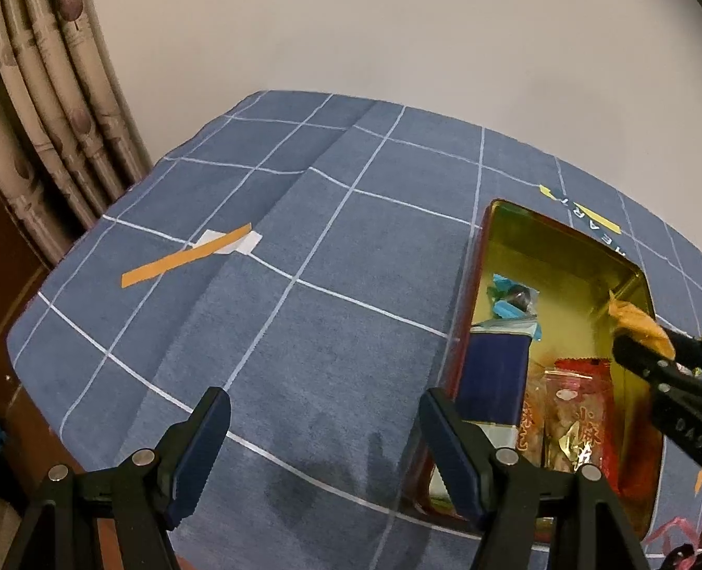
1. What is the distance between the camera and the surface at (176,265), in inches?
10.0in
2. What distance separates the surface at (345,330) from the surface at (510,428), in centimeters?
12.6cm
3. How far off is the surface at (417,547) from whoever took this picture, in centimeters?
13.5cm
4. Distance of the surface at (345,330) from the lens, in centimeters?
22.0cm
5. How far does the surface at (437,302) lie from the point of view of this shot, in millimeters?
237mm
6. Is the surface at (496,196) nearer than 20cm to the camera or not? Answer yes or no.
no
